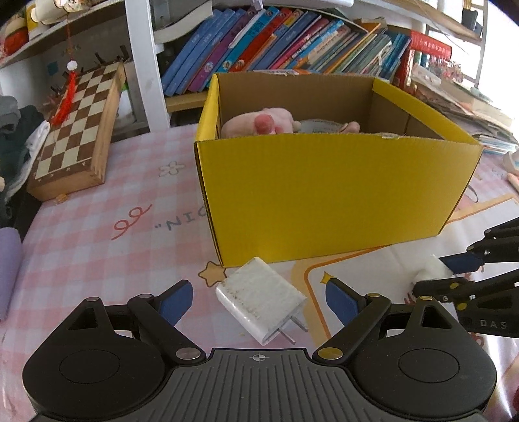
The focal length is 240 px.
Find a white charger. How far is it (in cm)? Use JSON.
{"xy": [259, 300], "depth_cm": 15.8}
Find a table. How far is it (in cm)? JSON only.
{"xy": [97, 227], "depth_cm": 24.4}
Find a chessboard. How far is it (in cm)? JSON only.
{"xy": [78, 130], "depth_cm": 28.4}
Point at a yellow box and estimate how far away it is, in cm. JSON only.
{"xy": [324, 195], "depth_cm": 15.8}
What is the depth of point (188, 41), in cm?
38.2
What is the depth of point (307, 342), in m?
0.160
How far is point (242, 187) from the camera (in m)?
0.146
